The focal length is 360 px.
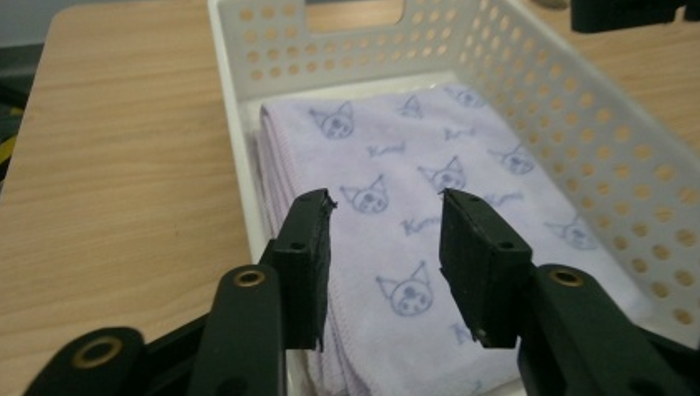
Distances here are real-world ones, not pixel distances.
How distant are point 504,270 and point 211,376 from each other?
56 millimetres

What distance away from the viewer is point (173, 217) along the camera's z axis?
229 mm

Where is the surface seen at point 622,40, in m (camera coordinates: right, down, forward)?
(0.301, -0.174, 0.396)

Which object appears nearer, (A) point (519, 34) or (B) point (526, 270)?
(B) point (526, 270)

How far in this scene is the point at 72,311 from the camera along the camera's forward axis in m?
0.191

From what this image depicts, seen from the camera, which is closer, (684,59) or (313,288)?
(313,288)

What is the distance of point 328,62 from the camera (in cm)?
29.5

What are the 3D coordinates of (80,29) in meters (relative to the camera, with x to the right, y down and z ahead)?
(-0.260, -0.163, 0.345)

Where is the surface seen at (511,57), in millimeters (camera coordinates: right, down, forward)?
(119, -104, 265)

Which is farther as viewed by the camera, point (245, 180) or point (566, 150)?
point (566, 150)

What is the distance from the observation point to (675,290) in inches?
7.38

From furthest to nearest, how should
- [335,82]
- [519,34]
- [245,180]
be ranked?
[335,82] → [519,34] → [245,180]

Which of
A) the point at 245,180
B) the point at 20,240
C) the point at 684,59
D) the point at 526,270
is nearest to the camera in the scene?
the point at 526,270

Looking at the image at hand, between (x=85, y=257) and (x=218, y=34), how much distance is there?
0.497ft

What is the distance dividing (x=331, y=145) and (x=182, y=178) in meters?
0.107

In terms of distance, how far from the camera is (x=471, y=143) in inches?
9.76

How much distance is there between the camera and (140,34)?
0.347 m

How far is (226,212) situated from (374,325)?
12.3cm

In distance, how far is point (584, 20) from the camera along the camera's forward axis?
0.552 feet

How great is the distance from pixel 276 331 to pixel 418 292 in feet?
0.440

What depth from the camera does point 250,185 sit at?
5.68 inches

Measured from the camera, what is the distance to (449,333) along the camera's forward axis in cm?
16.8

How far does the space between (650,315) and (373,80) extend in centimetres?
25.4
